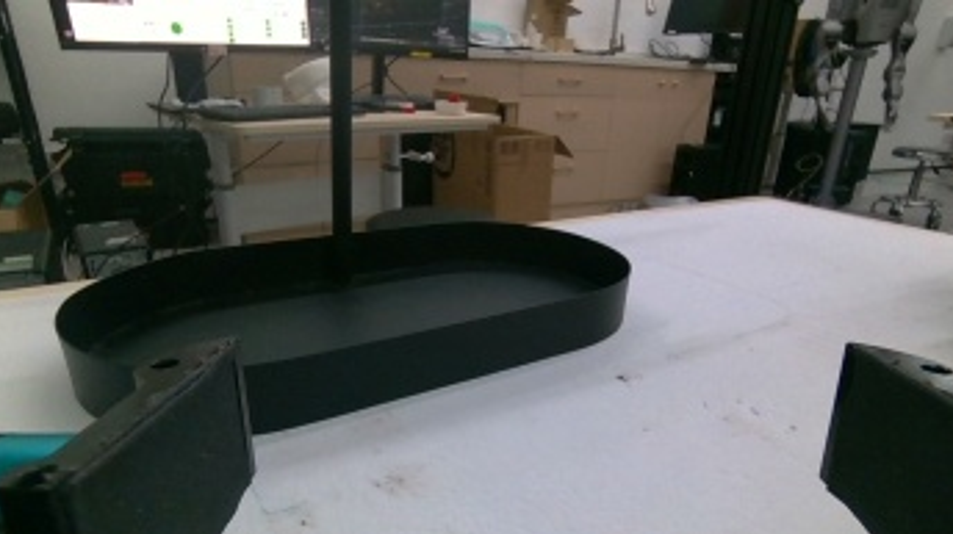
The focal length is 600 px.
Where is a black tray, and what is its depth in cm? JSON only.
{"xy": [469, 297], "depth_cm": 37.3}
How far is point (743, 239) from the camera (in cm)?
53.7
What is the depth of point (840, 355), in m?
0.32
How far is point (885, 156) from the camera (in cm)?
388.8
